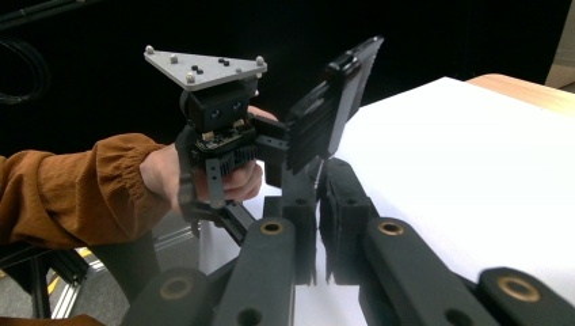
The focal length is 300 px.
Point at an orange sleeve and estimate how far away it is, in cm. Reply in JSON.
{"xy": [79, 201], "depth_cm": 30.7}
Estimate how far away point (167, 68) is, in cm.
21.1
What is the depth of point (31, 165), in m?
0.322
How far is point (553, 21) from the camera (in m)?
1.011
